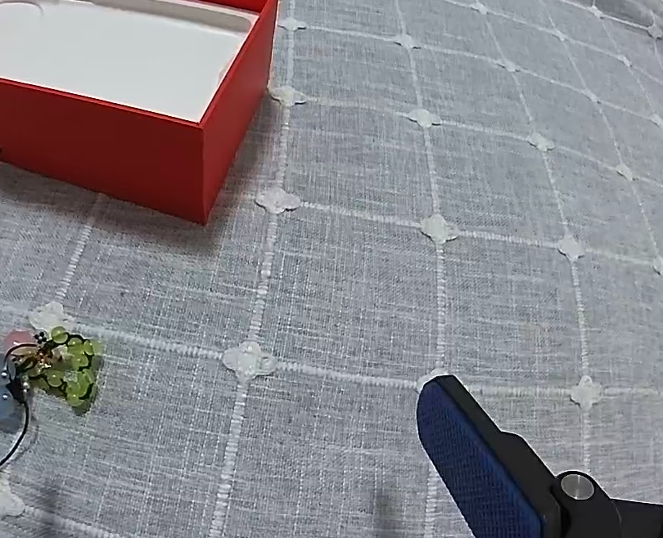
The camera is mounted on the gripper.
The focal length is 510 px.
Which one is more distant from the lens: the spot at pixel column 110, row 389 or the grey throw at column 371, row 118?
The grey throw at column 371, row 118 lies farther out.
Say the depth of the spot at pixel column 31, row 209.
Roughly 18.3 cm.
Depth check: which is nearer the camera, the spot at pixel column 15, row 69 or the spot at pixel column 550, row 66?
That's the spot at pixel column 15, row 69.
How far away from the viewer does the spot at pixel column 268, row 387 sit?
17.2 cm or so.
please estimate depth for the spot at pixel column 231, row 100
17.3 cm, roughly.
